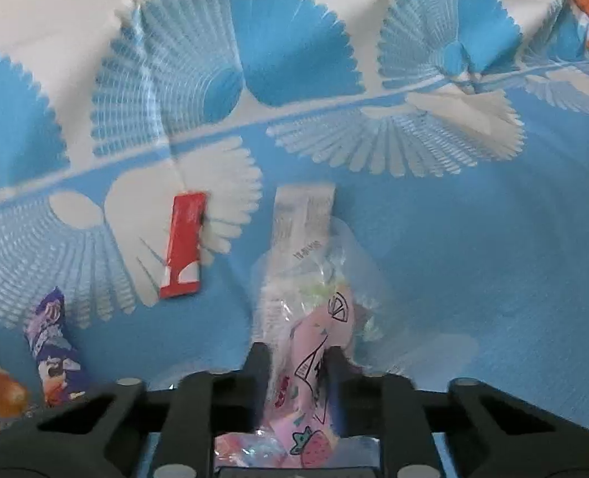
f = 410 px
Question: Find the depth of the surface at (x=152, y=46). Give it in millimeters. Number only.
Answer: 323

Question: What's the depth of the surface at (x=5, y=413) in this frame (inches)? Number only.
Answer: 5.9

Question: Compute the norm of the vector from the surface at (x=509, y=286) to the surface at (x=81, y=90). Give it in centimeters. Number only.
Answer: 35.1

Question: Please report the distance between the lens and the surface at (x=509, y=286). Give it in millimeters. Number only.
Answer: 207

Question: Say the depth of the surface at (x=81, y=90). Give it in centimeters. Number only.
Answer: 30.4

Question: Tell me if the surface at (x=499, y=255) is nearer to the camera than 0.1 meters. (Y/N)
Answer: N

